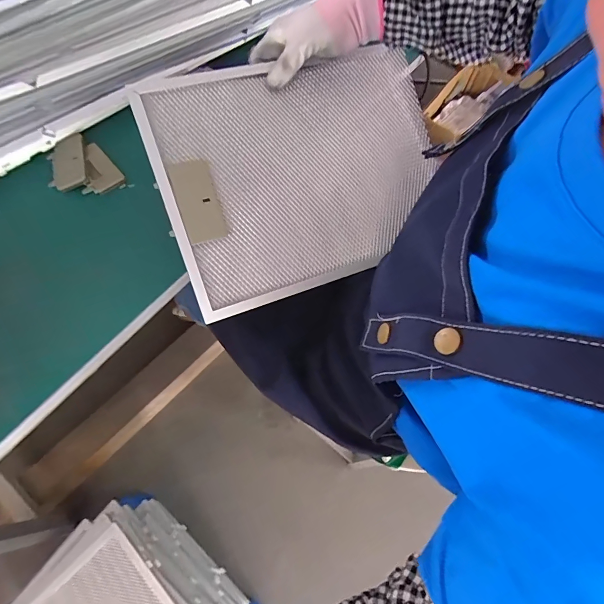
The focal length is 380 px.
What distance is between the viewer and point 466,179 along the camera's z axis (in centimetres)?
25.2

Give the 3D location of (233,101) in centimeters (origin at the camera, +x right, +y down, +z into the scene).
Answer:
(-7.9, -23.0, 43.1)

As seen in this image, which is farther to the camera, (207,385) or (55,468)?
(207,385)

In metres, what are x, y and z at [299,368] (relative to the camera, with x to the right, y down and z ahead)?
(-0.003, 0.091, 0.516)

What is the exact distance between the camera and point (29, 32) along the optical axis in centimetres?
49.8

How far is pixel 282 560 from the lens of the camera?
97.6 cm

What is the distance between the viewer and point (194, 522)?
104.2 cm

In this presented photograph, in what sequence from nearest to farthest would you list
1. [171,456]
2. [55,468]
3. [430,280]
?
[430,280] → [55,468] → [171,456]

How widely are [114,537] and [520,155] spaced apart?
2.090ft

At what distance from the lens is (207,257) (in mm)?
410

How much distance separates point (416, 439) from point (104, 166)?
0.530m

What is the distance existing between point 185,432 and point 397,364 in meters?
1.007

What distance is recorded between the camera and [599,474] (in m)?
0.138

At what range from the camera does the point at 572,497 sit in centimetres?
14.3

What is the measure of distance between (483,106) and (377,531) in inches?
40.99

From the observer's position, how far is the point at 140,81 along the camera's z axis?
1.811ft

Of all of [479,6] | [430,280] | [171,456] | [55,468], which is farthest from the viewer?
[171,456]

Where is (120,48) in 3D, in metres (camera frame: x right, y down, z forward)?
(-0.245, -0.343, 0.508)

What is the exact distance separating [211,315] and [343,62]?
0.348 metres

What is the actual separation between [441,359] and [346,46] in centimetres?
40.0

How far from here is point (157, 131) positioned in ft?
1.318

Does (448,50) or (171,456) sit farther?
(171,456)

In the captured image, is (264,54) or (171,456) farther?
(171,456)
